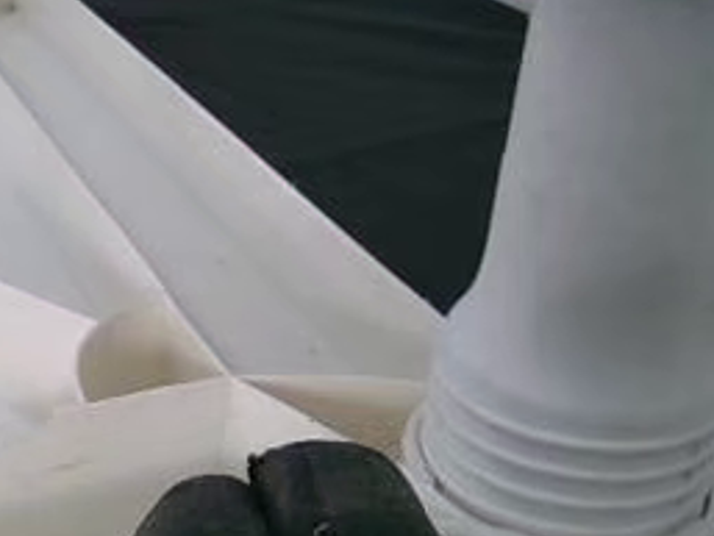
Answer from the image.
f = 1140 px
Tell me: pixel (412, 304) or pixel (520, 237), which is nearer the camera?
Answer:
Pixel (520, 237) sits closer.
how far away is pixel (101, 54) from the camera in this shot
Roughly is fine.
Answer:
Pixel (101, 54) sits about 0.41 metres away.
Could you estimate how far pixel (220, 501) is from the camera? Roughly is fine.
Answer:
Around 0.08 metres.
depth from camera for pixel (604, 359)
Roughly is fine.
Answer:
0.18 metres.
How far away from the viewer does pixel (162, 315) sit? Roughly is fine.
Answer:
0.22 metres from the camera.
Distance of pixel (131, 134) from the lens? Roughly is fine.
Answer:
Around 0.37 metres.
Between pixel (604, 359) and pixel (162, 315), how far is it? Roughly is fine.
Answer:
Just about 0.09 metres.
